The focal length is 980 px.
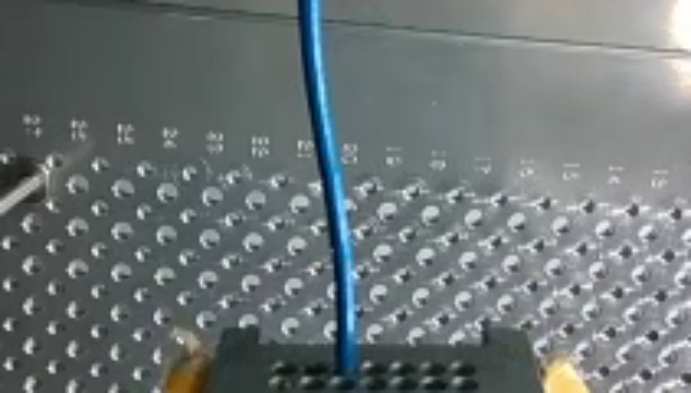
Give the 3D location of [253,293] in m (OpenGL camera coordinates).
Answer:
(-0.043, -0.045, -0.458)

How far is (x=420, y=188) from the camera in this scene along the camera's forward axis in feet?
1.462

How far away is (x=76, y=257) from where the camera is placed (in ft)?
1.490

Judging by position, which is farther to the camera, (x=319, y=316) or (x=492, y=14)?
(x=319, y=316)

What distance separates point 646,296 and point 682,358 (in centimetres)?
3.7

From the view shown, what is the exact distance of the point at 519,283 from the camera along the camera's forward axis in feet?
1.495

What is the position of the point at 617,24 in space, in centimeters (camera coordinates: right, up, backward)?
(11.6, 7.3, -42.6)

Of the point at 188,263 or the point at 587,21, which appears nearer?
the point at 587,21

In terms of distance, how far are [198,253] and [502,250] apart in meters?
0.140

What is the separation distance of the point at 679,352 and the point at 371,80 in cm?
19.5

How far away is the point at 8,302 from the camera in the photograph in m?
0.460

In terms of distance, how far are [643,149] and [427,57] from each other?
105 millimetres

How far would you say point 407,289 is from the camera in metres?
0.457

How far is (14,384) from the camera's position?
1.542 ft

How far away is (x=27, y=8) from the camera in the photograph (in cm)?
42.7

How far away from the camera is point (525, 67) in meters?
0.431

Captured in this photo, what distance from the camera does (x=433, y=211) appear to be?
1.485ft

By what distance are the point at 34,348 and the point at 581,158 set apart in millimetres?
270

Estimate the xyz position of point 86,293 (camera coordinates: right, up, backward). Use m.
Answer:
(-0.120, -0.045, -0.458)

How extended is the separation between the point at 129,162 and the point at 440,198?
0.461 feet

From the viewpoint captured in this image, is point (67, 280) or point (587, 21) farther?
point (67, 280)
